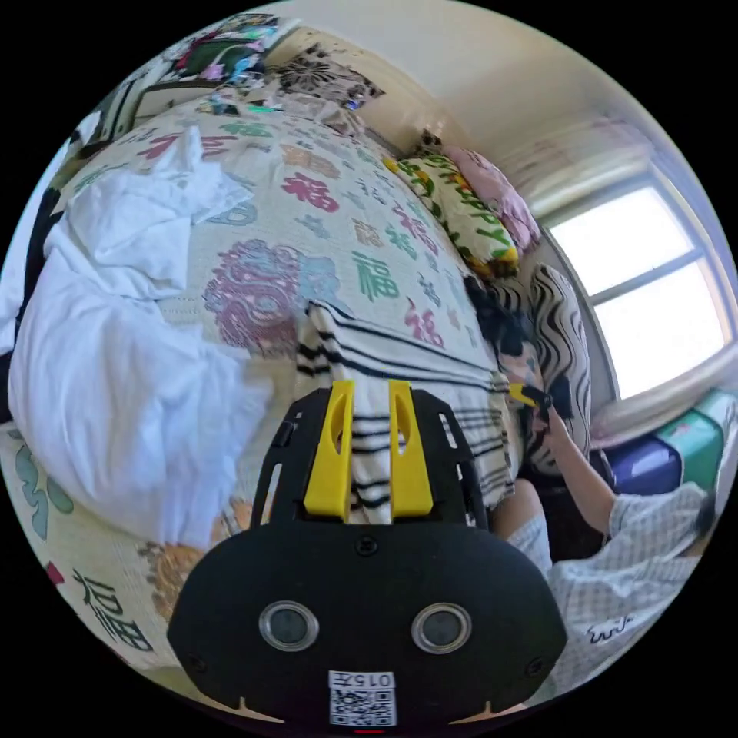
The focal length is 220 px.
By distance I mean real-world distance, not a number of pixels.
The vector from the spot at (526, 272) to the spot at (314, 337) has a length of 143 centimeters.
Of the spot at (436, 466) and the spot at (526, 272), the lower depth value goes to the spot at (436, 466).
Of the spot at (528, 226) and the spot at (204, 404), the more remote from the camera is the spot at (528, 226).
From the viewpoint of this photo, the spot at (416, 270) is 47 centimeters away.
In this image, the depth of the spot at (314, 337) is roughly 23 centimeters.
